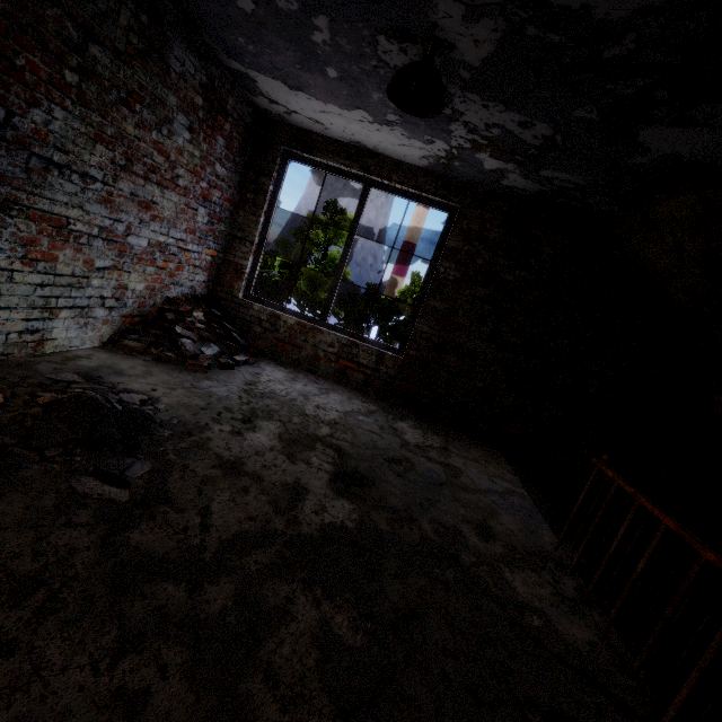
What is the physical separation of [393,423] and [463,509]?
1.63 meters

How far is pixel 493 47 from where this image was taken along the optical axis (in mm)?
2398

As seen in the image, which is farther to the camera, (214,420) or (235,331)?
(235,331)

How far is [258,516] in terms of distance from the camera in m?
2.12

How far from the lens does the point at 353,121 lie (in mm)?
4191

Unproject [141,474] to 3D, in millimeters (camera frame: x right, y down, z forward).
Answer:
(-1284, 664, 2113)

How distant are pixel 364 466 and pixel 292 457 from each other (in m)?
0.66

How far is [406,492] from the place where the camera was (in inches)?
117

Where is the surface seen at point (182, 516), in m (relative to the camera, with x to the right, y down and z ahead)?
(-0.95, 0.82, 1.92)

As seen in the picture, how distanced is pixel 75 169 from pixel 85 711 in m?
3.40

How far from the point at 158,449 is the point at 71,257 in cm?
196

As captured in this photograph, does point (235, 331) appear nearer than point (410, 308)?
Yes

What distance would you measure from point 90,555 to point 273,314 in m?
4.14

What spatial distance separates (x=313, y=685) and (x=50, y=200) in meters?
3.54

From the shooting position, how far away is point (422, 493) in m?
3.06

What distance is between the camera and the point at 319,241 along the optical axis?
917 inches

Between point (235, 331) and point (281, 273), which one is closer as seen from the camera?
point (235, 331)

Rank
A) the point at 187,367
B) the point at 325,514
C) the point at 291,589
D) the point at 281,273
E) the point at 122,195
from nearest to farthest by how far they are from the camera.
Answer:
the point at 291,589
the point at 325,514
the point at 122,195
the point at 187,367
the point at 281,273

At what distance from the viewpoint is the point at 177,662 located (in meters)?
1.27

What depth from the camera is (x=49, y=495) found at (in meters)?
1.75

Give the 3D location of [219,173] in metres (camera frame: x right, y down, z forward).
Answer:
(-1.79, -2.37, 4.56)

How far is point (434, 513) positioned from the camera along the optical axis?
9.23 feet

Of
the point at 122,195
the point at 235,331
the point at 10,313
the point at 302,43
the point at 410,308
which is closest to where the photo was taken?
the point at 10,313
